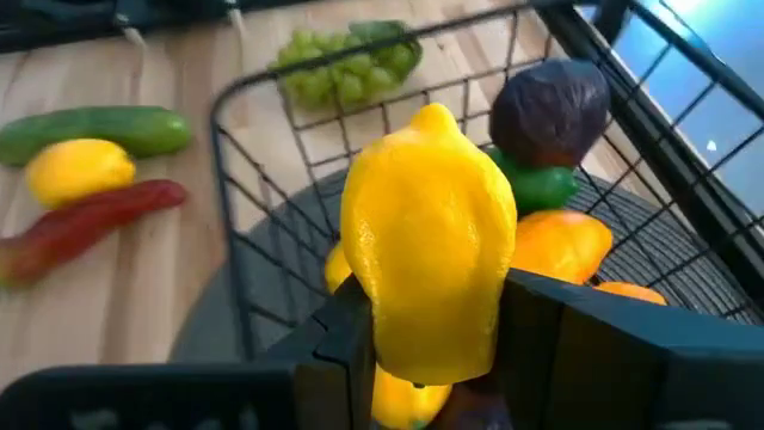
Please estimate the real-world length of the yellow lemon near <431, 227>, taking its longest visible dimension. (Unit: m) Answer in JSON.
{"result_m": 0.062}
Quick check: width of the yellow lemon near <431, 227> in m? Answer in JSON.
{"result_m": 0.039}
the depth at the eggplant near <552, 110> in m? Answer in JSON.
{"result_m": 0.195}
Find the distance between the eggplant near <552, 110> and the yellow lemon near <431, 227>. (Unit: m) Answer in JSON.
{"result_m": 0.143}
